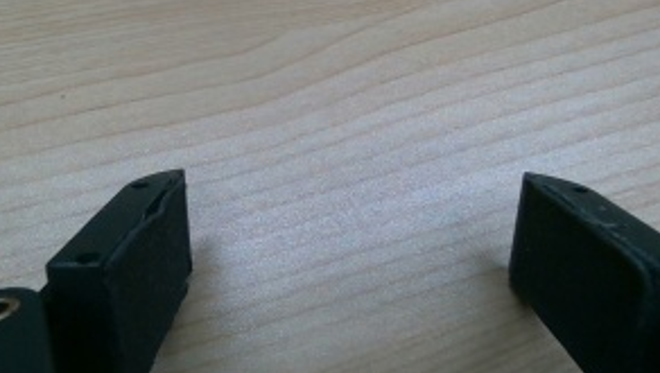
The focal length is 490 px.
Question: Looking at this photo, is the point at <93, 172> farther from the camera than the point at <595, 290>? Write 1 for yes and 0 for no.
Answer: 1

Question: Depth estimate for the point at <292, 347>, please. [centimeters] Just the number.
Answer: 10.0

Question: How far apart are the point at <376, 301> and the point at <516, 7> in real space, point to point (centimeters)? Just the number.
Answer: 10.1

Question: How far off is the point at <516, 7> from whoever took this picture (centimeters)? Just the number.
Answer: 14.9

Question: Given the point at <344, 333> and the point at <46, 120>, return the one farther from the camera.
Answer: point at <46, 120>

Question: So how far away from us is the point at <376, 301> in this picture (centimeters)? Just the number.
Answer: 10.5

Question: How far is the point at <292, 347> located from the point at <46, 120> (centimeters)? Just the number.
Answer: 8.5

